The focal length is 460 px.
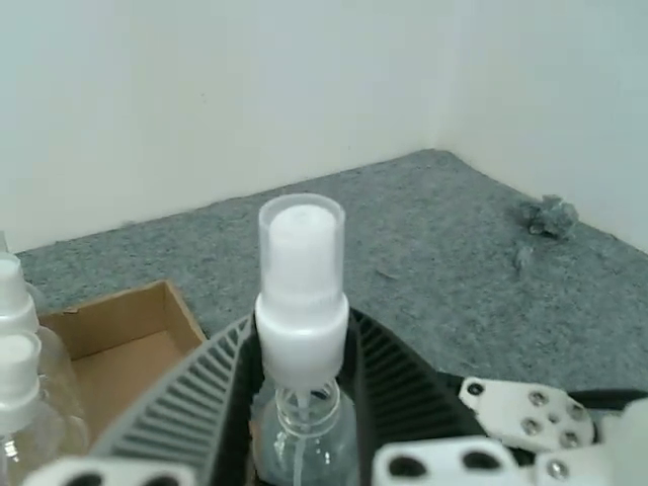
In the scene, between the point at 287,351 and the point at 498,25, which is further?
the point at 498,25

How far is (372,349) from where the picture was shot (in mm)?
108

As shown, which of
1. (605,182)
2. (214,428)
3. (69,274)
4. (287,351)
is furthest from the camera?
(605,182)

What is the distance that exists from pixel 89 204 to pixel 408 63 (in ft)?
1.443

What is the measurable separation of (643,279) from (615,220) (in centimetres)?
13.8

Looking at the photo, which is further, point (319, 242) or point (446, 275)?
point (446, 275)

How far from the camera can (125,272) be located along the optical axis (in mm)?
392

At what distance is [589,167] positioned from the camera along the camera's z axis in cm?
57.1

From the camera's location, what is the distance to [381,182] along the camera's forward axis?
1.805 feet

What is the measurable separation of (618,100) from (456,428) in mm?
566

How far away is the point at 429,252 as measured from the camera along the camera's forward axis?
45.3 centimetres

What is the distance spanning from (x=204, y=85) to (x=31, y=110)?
0.160 meters

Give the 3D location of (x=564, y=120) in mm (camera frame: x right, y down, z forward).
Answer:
(303, -157, 574)

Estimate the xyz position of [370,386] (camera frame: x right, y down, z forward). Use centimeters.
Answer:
(1.0, 2.9, 9.4)

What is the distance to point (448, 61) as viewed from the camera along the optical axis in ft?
2.193

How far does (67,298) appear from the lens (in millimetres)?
366

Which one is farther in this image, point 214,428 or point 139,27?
point 139,27

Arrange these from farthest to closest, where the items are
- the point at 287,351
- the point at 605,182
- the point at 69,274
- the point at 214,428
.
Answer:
the point at 605,182, the point at 69,274, the point at 287,351, the point at 214,428

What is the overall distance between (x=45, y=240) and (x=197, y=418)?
0.455 meters

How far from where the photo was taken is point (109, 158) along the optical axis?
0.464 m

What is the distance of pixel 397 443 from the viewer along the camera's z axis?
78mm

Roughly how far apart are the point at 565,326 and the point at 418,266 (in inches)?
5.26

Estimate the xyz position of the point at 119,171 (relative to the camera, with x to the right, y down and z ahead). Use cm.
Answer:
(-21.0, -7.8, 47.7)
